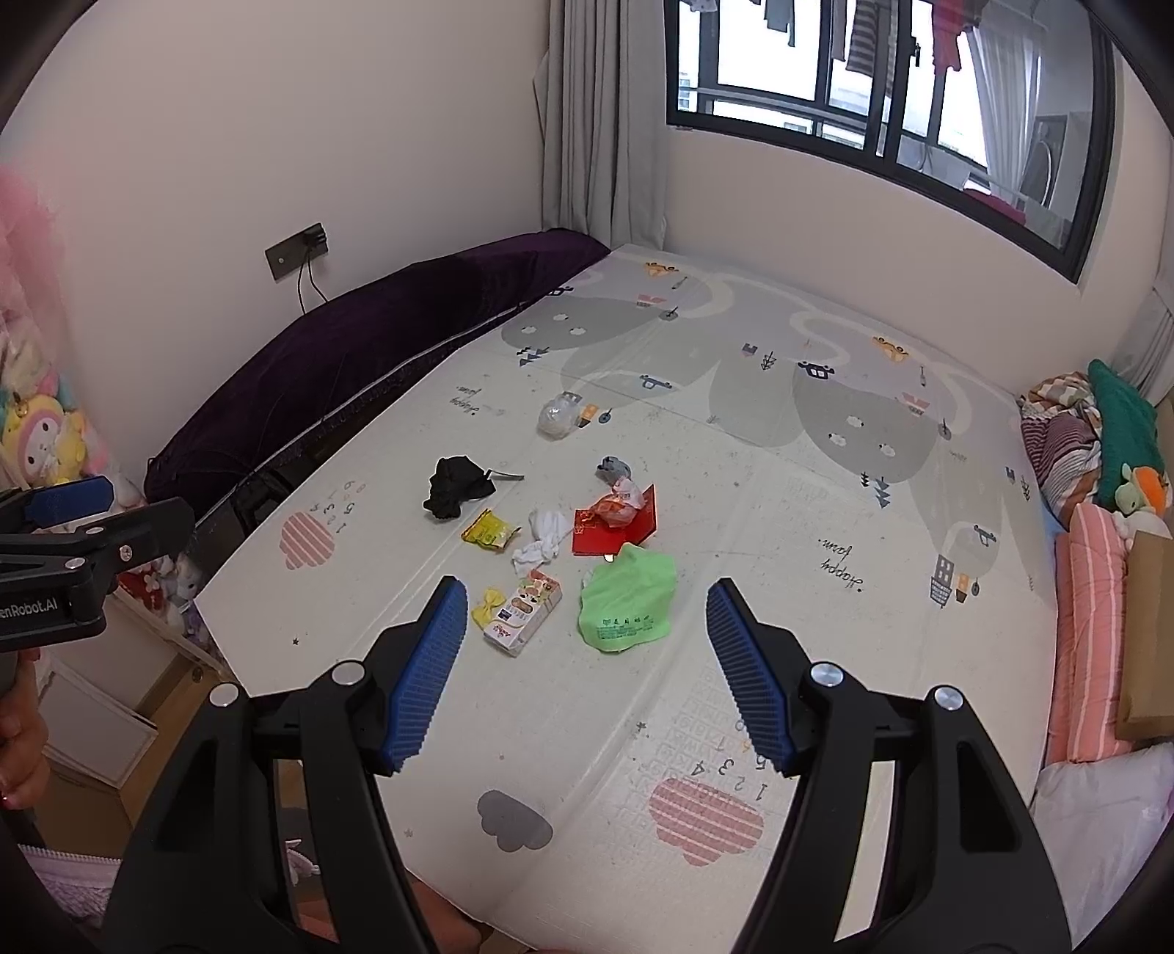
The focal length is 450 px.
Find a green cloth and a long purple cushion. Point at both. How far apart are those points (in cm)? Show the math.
Green cloth: at (629, 591), depth ≈ 59.6 cm
Long purple cushion: at (360, 336), depth ≈ 90.7 cm
Difference across the image ≈ 74.4 cm
Depth difference = 90.7 - 59.6 = 31.1 cm
Distance = √(difference across the image² + depth difference²) = √(74.4² + 31.1²) = 80.6 cm
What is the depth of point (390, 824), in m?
0.410
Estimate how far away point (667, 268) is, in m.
1.375
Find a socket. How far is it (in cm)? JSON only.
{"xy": [287, 256], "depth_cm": 83.9}
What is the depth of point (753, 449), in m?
0.817
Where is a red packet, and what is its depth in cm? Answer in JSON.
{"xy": [593, 538], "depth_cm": 70.7}
